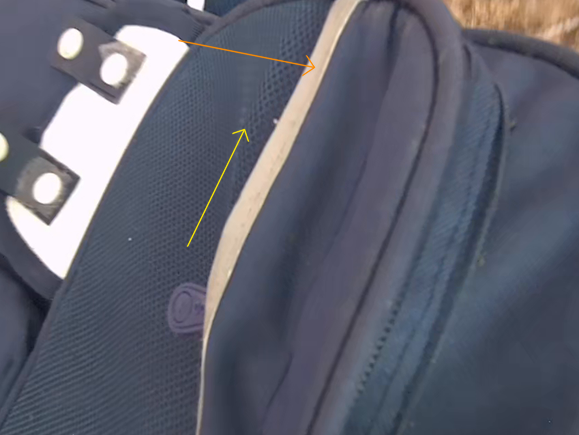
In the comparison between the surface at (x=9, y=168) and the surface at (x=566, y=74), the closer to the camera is the surface at (x=566, y=74).
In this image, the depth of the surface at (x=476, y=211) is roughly nine centimetres.
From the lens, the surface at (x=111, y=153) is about twenty-two centimetres away.
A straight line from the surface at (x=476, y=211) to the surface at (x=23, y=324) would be twenty centimetres long.
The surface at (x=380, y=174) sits nine centimetres from the camera.
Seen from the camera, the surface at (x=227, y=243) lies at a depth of twelve centimetres.
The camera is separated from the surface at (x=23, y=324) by twenty centimetres.
